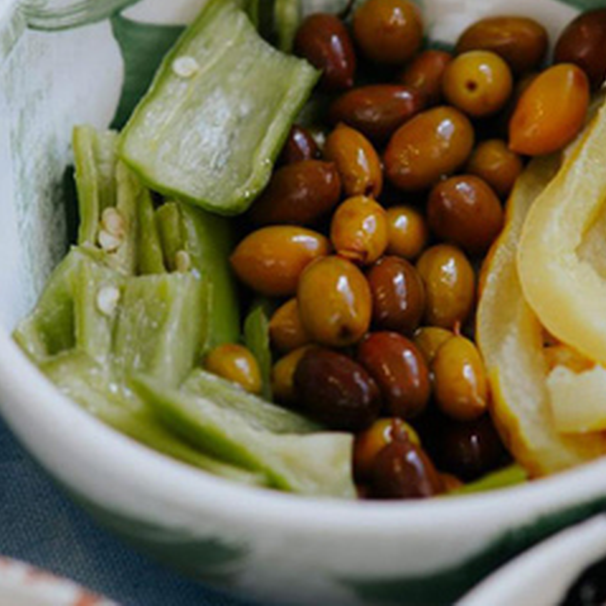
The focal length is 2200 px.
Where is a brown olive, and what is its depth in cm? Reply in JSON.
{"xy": [277, 257], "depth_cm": 41.1}
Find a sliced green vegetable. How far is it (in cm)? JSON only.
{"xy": [254, 434], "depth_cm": 37.5}
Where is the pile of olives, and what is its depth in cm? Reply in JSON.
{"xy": [406, 229], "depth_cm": 42.3}
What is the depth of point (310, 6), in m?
0.459
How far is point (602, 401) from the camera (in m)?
0.375
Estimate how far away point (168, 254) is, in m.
0.415
